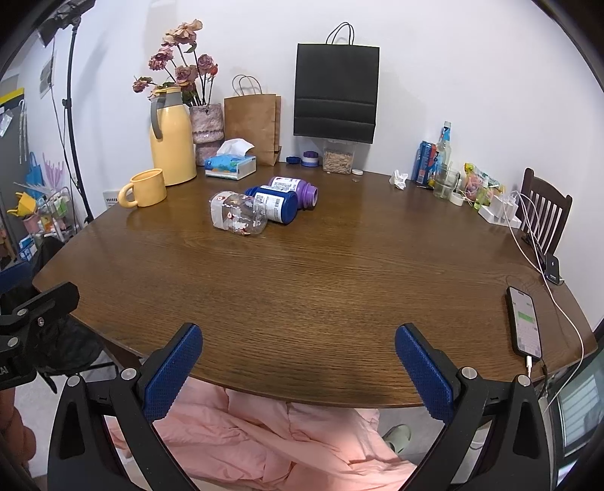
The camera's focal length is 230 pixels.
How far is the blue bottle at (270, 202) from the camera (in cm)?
42.9
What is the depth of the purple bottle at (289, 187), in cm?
48.7
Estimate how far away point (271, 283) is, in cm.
31.4
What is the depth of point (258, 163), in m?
0.775
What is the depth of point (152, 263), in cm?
32.8
